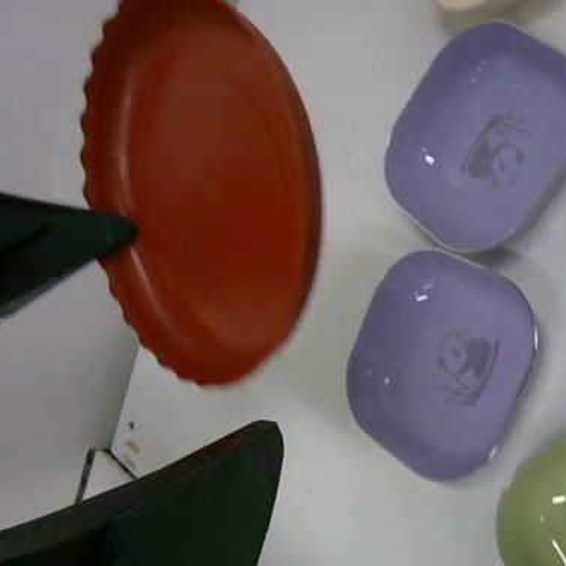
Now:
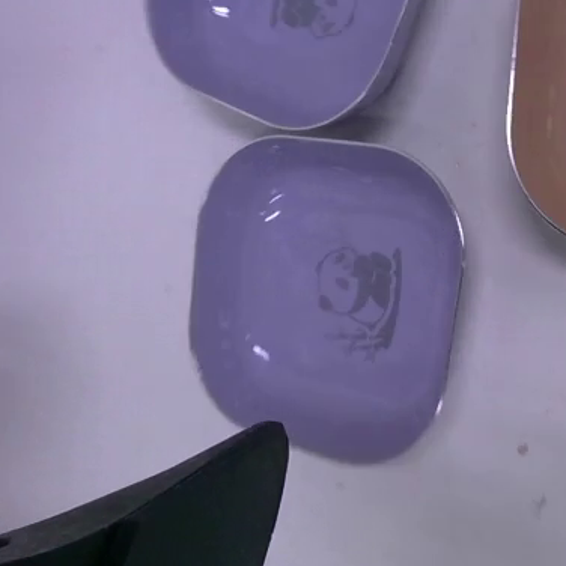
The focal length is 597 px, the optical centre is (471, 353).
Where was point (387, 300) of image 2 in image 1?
[482, 373]
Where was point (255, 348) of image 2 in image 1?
[386, 379]
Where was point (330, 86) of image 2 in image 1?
[485, 221]
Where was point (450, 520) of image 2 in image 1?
[480, 539]
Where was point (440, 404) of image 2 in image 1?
[493, 452]
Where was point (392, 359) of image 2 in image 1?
[473, 414]
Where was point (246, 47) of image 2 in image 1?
[440, 180]
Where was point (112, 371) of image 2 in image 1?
[289, 364]
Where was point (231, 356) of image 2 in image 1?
[369, 380]
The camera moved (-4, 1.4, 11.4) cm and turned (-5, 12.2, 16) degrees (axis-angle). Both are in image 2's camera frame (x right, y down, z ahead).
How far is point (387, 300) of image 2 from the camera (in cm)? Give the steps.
In image 1: (482, 373)
Lens distortion: small
Corrected for the turn = (482, 373) rotated by (5, -12.2, -16) degrees = (353, 335)
Parallax in y = 335 - 300 = 35 px
Pixels from centre = 335 - 353 = -18 px
Depth = (focal length * move down - pixels from centre * move ahead) / parallax = (597 * 1.4 - (-18) * 11.4) / 35 = (835.8 - (-205.2)) / 35 = 1041 / 35 = 29.7 cm
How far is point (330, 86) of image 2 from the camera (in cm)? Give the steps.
In image 1: (485, 221)
Lens distortion: small
Corrected for the turn = (485, 221) rotated by (5, -12.2, -16) degrees = (310, 181)
Parallax in y = 181 - 86 = 95 px
Pixels from centre = 181 - 353 = -172 px
Depth = (focal length * move down - pixels from centre * move ahead) / parallax = (597 * 1.4 - (-172) * 11.4) / 95 = (835.8 - (-1960.8)) / 95 = 2796.6 / 95 = 29.4 cm
